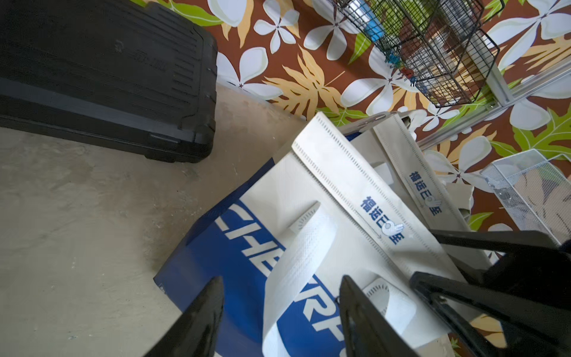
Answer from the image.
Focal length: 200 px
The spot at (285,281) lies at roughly 14.1 cm from the camera.
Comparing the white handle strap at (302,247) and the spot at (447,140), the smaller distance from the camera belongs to the white handle strap at (302,247).
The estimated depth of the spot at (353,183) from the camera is 14.1 cm.
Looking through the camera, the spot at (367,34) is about 31.8 cm away.
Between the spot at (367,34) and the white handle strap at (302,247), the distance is 33.4 cm.
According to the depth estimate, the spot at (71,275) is 22.2 cm from the camera.
